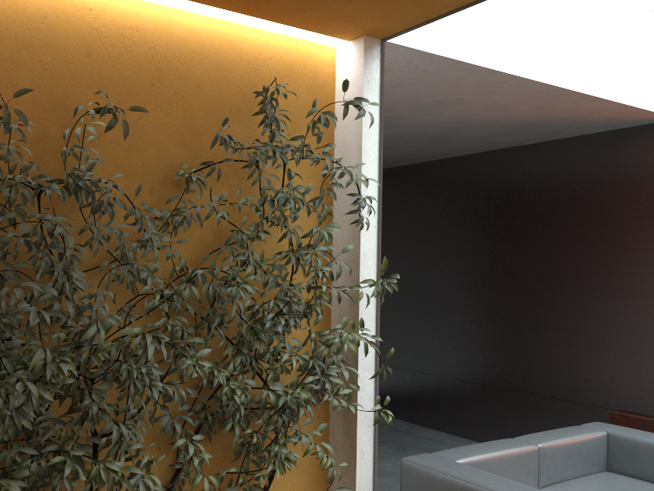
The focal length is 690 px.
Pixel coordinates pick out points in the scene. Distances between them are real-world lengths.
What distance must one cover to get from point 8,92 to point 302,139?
1.48m

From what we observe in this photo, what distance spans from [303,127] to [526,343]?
3879mm

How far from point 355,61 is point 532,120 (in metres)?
2.45

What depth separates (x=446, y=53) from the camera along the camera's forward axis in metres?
4.04

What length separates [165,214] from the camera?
3.11 metres

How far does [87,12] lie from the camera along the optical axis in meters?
3.09

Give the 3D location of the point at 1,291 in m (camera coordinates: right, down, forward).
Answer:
(-1.14, 0.16, 2.38)

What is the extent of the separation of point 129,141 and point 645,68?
157 inches

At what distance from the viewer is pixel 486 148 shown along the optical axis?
7003 millimetres

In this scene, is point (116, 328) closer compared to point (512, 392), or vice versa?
point (116, 328)

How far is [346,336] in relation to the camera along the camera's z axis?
3350 mm

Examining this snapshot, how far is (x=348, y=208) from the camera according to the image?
3.75 metres

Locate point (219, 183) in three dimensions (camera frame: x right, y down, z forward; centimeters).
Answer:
(-54, -31, 345)

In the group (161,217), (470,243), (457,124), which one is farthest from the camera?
(470,243)

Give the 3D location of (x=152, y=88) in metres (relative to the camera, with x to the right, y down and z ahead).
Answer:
(-0.82, -0.74, 3.26)

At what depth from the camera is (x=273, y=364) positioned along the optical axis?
3309 millimetres

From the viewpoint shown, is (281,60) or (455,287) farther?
(455,287)

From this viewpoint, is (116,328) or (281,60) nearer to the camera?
(116,328)

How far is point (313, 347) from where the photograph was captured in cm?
342

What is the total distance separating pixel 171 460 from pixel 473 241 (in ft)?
15.4

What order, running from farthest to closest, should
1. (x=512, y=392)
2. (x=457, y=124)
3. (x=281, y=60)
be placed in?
(x=512, y=392) → (x=457, y=124) → (x=281, y=60)

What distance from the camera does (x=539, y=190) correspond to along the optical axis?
21.6ft

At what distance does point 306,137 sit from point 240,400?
1.46 m
